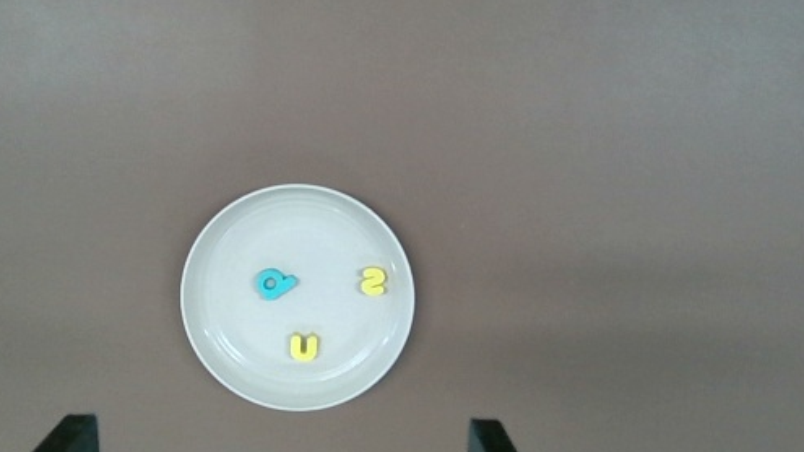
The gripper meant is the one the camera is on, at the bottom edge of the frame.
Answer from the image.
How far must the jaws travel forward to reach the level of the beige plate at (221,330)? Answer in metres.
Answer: ~0.381 metres.
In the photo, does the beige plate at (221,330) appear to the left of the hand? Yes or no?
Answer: Yes.
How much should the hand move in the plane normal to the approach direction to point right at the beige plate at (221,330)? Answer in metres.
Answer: Left 0.081 metres, down 0.096 metres.
